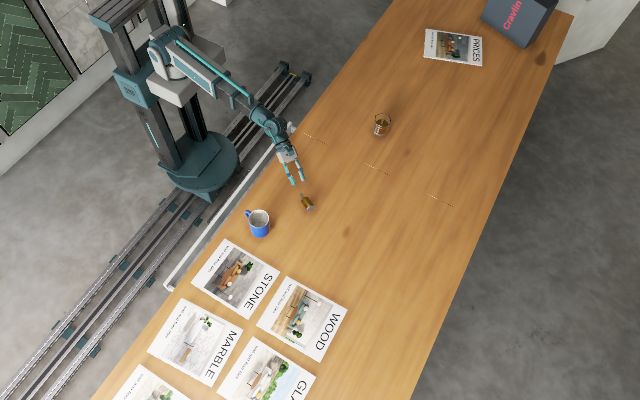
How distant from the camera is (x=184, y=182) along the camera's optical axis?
2.616 meters

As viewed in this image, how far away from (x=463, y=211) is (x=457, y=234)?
0.113 m

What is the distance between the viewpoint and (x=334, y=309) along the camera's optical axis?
5.299 feet

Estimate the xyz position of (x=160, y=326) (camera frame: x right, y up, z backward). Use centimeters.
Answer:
(-56.3, -44.6, -156.5)

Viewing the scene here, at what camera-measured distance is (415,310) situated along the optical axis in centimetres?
163.3

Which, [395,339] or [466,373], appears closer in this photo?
[395,339]

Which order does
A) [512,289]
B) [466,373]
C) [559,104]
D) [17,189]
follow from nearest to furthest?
[466,373], [512,289], [17,189], [559,104]

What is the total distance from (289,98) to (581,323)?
2.350 metres

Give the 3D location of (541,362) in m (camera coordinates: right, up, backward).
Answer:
(1.221, -0.896, -2.447)

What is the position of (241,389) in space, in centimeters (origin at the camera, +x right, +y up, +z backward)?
(-26.1, -62.9, -147.4)

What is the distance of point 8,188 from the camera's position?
2.814 metres

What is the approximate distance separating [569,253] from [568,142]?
34.86 inches

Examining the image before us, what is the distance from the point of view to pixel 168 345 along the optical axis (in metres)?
1.530

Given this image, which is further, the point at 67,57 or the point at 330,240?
the point at 67,57

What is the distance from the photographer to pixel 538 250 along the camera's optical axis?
277.0 centimetres

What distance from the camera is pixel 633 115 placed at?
3.337 metres

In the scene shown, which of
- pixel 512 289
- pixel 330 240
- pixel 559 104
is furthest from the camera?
pixel 559 104

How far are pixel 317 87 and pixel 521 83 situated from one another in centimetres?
154.5

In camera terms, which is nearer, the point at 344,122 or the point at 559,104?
the point at 344,122

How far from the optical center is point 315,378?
4.924 feet

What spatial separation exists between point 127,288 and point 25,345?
0.569 metres

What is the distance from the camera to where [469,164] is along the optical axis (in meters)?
1.954

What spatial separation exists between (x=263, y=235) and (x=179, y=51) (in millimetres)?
833
